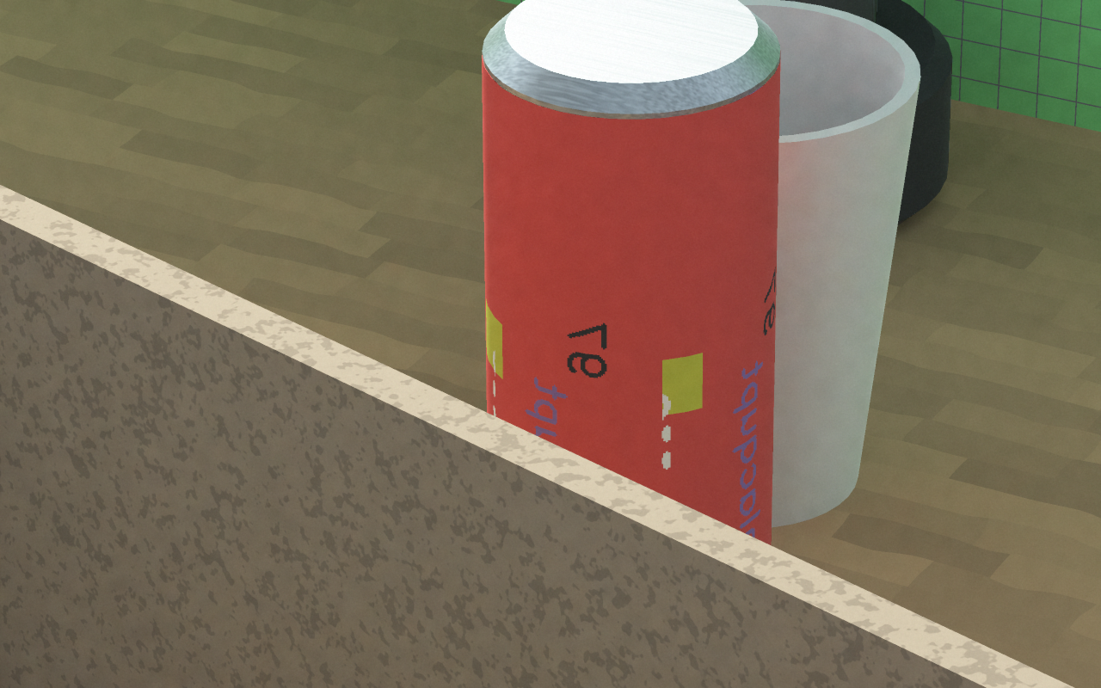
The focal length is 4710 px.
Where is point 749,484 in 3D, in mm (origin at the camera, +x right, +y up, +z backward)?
(36, -26, -862)

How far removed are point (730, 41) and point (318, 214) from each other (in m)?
0.25

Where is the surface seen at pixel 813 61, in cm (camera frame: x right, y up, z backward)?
(5.3, 5.7, -94.7)

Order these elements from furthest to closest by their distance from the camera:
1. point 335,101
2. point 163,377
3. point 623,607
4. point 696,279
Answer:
point 335,101, point 696,279, point 163,377, point 623,607

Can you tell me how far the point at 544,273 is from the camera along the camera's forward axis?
2.737 ft

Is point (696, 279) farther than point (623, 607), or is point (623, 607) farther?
point (696, 279)

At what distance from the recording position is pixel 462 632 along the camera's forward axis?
2.118 feet

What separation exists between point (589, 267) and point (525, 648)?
200 millimetres

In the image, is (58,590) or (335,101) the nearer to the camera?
(58,590)

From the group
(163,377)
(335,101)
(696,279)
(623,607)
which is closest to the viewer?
(623,607)

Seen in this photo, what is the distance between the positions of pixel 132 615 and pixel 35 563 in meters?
0.02

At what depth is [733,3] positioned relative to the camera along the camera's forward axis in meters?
0.84

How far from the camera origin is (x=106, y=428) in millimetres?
688

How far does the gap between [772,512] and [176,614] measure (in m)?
0.27

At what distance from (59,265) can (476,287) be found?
35.8 centimetres

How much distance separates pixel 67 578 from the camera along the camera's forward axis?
70.9 centimetres

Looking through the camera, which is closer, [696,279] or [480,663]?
[480,663]

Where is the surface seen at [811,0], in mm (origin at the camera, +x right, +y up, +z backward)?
(57, 75, -1034)

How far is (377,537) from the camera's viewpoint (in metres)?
0.65

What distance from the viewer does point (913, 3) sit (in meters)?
1.11

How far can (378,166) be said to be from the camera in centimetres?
108.7

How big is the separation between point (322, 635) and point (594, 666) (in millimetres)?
56

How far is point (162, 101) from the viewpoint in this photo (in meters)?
1.12
